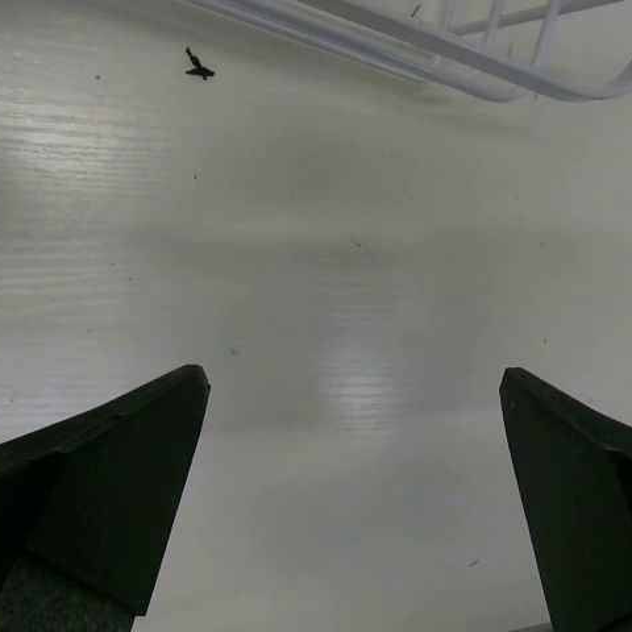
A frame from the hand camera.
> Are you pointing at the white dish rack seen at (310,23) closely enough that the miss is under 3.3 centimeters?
no
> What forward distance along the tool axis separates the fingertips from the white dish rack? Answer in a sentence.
The fingertips would draw level with the white dish rack after a forward move of 12.9 centimeters.
